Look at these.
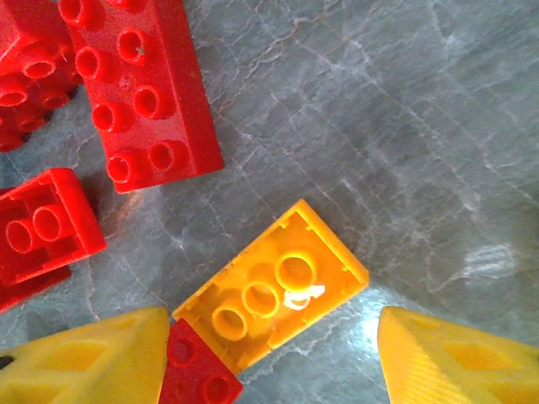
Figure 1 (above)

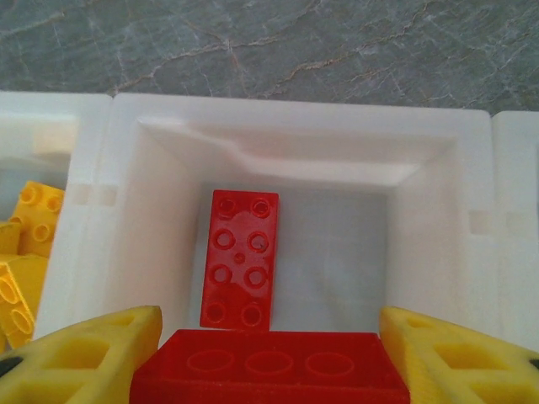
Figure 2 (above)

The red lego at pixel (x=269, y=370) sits 2 centimeters from the gripper's fingertips.
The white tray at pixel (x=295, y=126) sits 6 centimeters from the gripper's fingertips.
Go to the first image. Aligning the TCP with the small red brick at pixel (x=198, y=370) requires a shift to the left.
